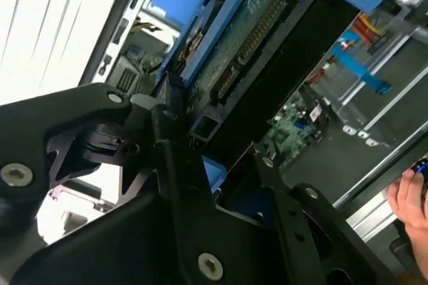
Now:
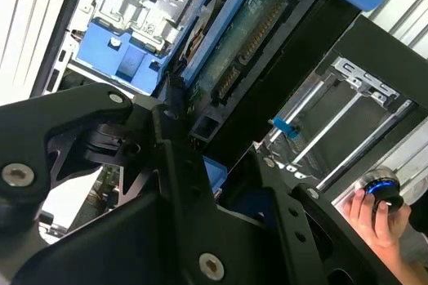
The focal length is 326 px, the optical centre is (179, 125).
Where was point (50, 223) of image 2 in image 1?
[98, 197]
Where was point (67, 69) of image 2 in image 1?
[136, 19]
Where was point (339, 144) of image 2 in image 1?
[410, 110]
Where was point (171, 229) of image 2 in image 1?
on the gripper
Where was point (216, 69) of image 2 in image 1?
moved
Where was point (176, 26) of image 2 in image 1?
out of view
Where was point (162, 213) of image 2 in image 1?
on the gripper
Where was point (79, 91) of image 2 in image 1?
on the gripper
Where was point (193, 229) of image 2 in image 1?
on the gripper
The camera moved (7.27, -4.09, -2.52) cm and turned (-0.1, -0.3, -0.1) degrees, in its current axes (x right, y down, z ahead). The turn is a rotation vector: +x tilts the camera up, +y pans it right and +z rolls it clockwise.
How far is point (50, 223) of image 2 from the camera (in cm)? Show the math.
Same point in image 1: (98, 197)
Lens distortion: small
With the camera's turn undone = (98, 197) rotated by (0.1, 0.3, 0.1) degrees = (100, 196)
Disparity in x = 100 - 50 = 50 px
Pixels from centre = 100 - 179 = -79 px
Depth = (focal length · move right - pixels from centre · move ahead) / disparity = (326 · 7.27 - (-79) · (-2.52)) / 50 = (2370.02 - 199.08) / 50 = 2170.94 / 50 = 43.4 cm
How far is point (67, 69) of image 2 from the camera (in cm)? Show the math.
Same point in image 1: (136, 19)
Lens distortion: small
With the camera's turn undone = (136, 19) rotated by (0.1, 0.3, 0.1) degrees = (138, 18)
Disparity in x = 138 - 67 = 71 px
Pixels from centre = 138 - 179 = -41 px
Depth = (focal length · move right - pixels from centre · move ahead) / disparity = (326 · 7.27 - (-41) · (-2.52)) / 71 = (2370.02 - 103.32) / 71 = 2266.7 / 71 = 31.9 cm
